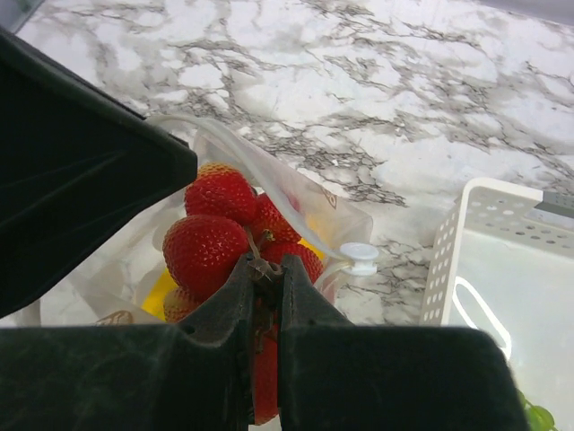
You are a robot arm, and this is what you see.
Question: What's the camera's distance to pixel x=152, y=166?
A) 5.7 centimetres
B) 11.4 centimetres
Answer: B

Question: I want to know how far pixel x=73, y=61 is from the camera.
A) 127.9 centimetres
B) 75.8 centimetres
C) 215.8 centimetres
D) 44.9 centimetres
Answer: D

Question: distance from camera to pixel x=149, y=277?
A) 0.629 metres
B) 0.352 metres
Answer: B

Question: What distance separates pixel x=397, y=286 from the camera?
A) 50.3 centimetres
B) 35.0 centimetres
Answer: B

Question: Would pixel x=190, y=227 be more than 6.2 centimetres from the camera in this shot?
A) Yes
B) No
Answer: A

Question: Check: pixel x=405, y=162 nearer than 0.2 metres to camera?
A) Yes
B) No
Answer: B

